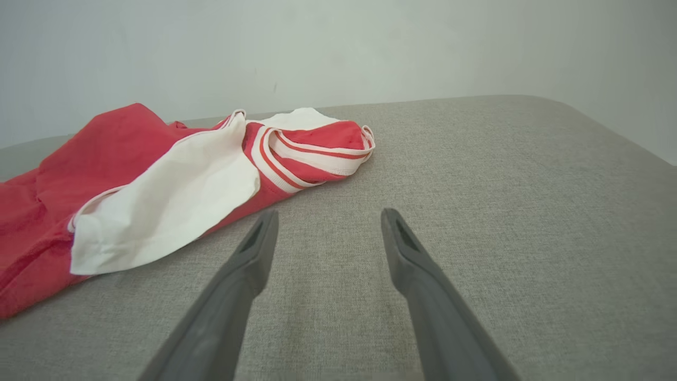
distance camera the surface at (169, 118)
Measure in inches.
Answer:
23.3 inches.
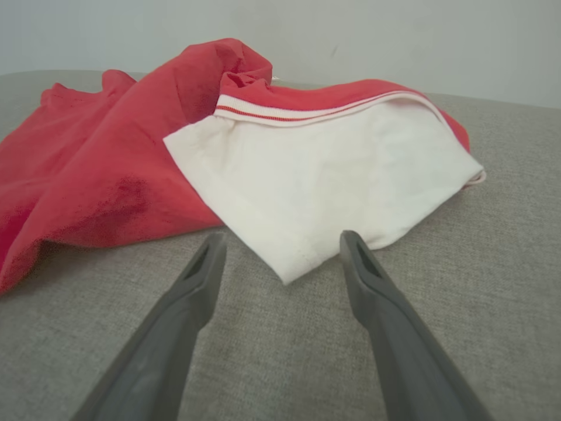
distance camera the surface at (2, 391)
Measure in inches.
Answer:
4.2 inches.
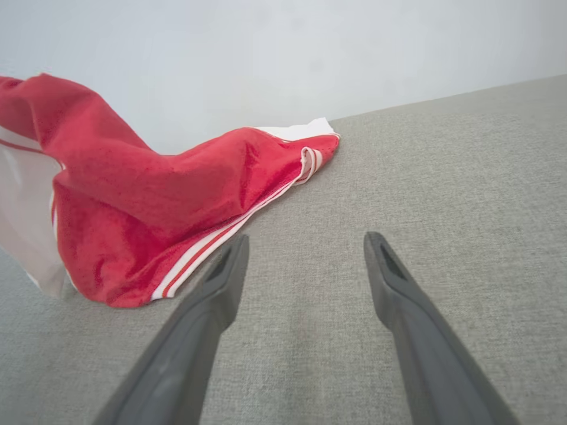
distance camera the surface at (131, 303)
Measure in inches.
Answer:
8.4 inches.
